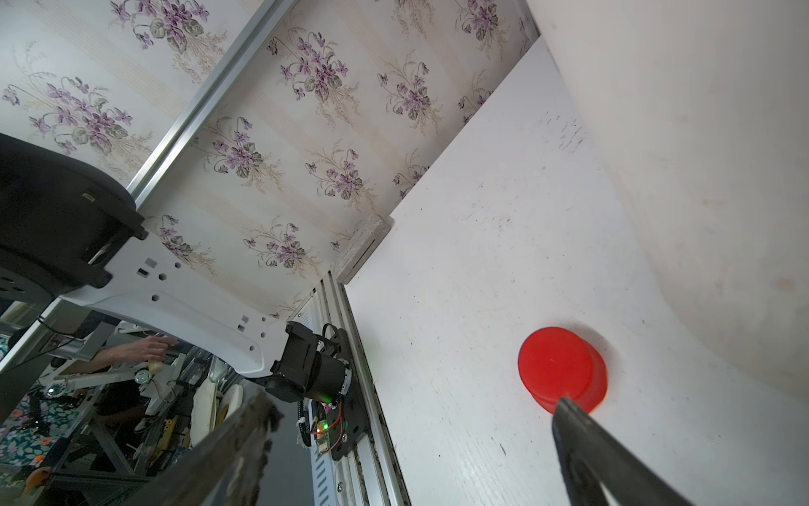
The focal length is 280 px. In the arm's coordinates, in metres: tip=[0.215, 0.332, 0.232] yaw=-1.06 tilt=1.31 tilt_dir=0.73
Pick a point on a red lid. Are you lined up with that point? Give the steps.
Red lid: pixel (563, 370)
Going straight down, the gripper lands at: (594, 491)
Error right in the picture ≈ 0.013 m (measured in the arm's xy plane; from this camera angle, the point appears left of the landing spot)
Error up in the picture ≈ 0.075 m
Picture right, in the arm's axes = (cos(yaw), sin(yaw)) = (cos(-1.06), sin(-1.06)) = (0.489, -0.872)
Picture up, in the arm's axes = (-sin(yaw), cos(yaw)) = (0.872, 0.489)
Move = error right · picture right + error up · picture up = 0.013 · (0.489, -0.872) + 0.075 · (0.872, 0.489) = (0.072, 0.025) m
New position = tip + move = (0.215, 0.332) + (0.072, 0.025) = (0.287, 0.357) m
Distance to move = √(0.072² + 0.025²) = 0.076 m
Lined up (within 0.02 m)? 0.076 ≥ 0.02, so no
